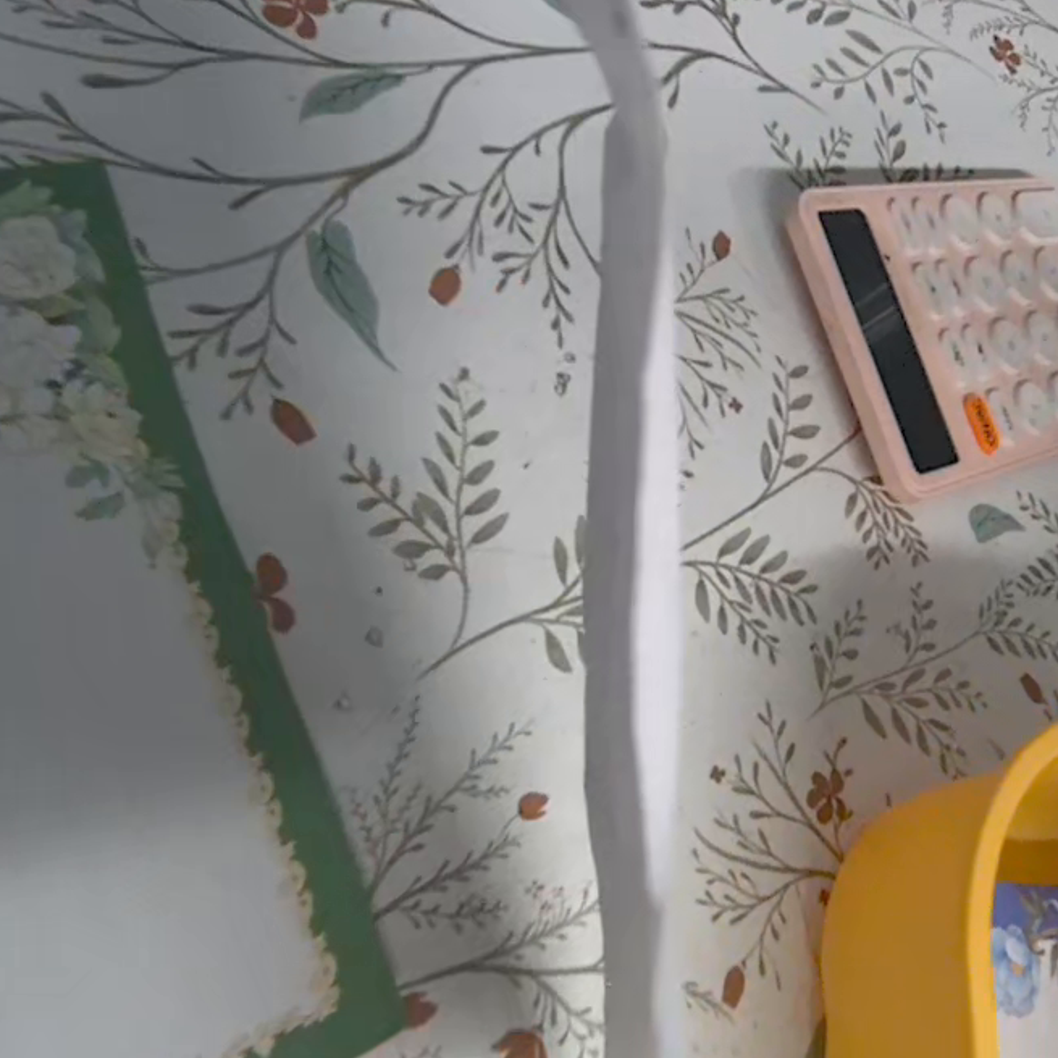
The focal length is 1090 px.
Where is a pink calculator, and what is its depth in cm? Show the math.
Pixel: (966, 330)
Edges: (923, 183), (1016, 467)
Size in the image = √((1016 − 923)² + (467 − 183)²) = 299 px
True size ≈ 8.4 cm
Distance from the camera = focal length × true size ÷ size in the image = 1090 × 8.4 ÷ 299 = 30.6 cm
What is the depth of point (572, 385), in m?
0.261
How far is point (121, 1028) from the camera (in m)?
0.180
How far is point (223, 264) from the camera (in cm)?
22.3
